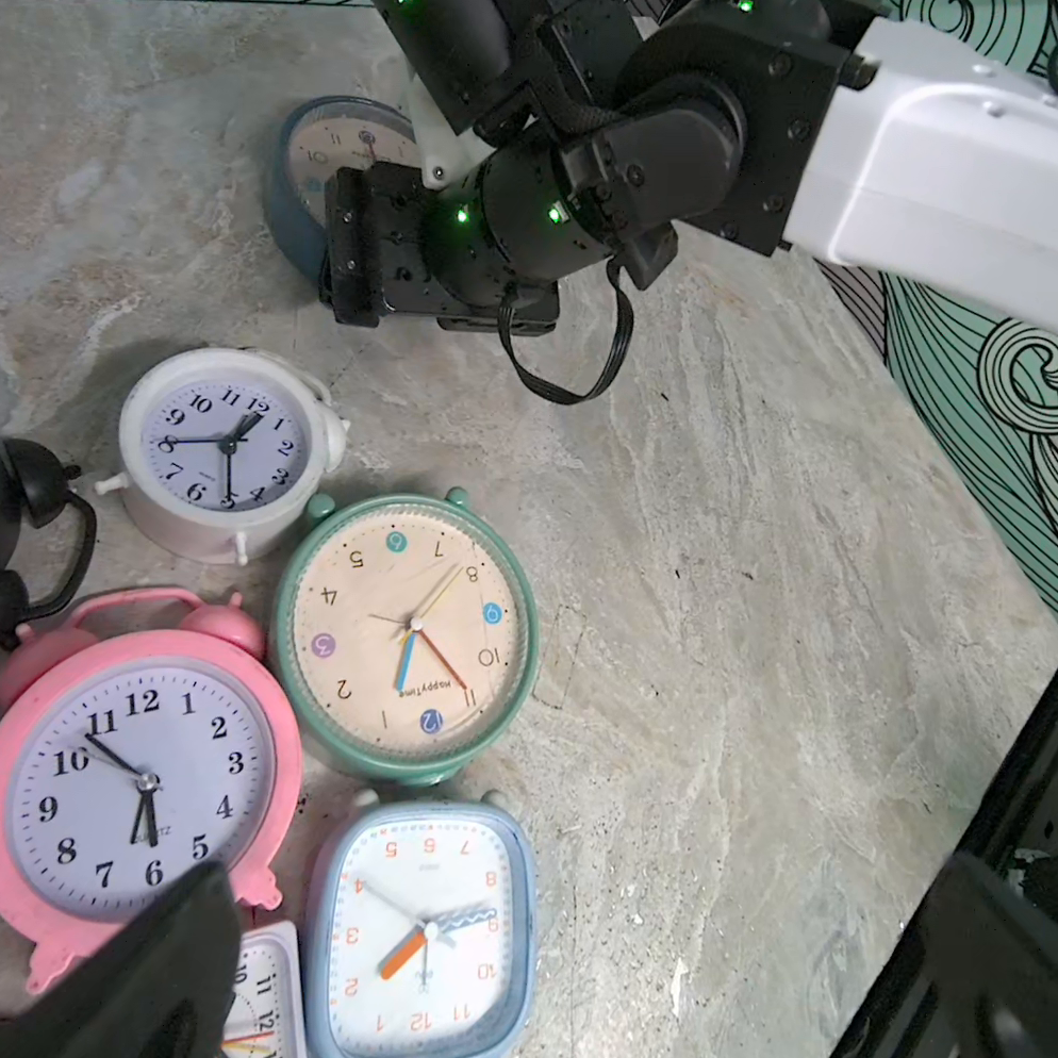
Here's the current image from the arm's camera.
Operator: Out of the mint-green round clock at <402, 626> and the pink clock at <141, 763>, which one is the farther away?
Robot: the mint-green round clock
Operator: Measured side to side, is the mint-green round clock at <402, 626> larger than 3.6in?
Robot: yes
